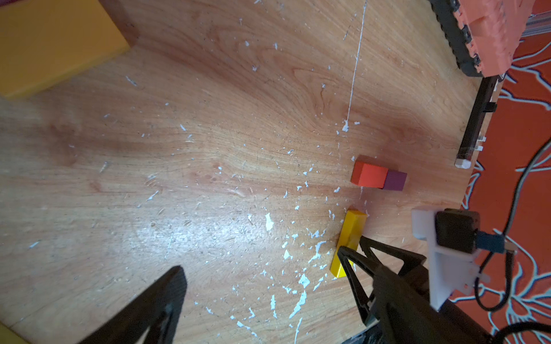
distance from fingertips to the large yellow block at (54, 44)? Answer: Approximately 0.154 m.
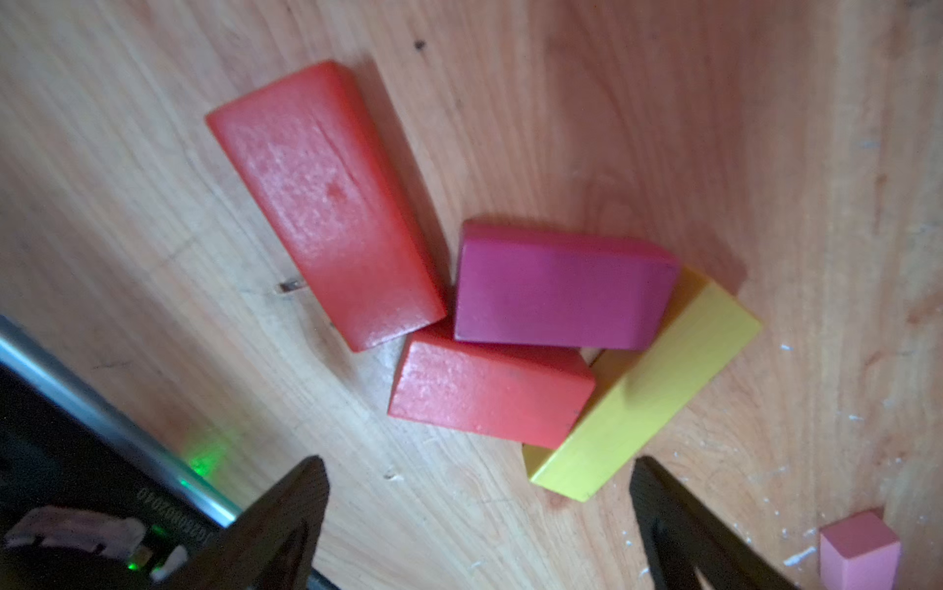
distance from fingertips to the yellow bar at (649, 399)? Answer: Approximately 0.062 m.
